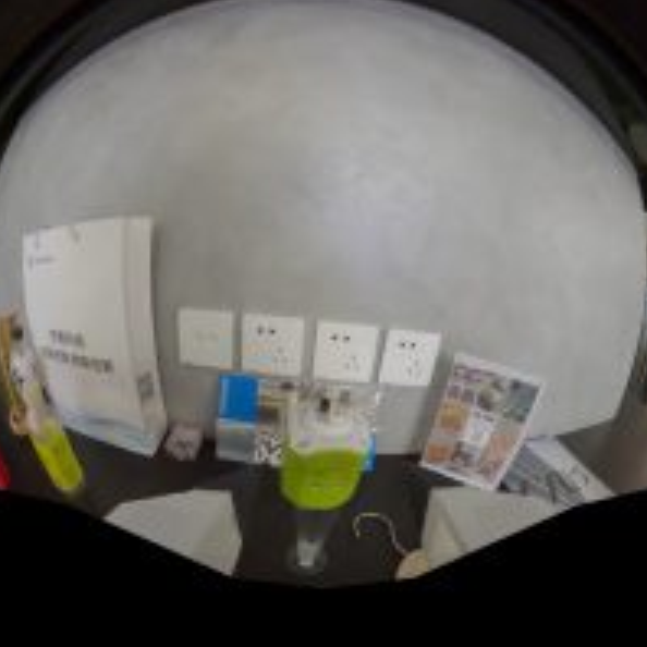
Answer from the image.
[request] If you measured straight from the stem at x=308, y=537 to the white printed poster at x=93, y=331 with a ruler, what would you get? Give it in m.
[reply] roughly 0.357 metres
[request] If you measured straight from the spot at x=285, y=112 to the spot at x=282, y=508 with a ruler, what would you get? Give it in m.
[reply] roughly 0.548 metres
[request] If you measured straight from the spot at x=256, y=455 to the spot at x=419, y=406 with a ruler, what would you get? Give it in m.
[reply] roughly 0.273 metres
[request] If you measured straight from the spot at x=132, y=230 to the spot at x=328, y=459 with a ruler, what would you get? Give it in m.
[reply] roughly 0.328 metres
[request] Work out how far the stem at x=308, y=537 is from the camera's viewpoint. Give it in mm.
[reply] roughly 212 millimetres
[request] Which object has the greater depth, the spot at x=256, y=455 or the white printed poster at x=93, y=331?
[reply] the spot at x=256, y=455
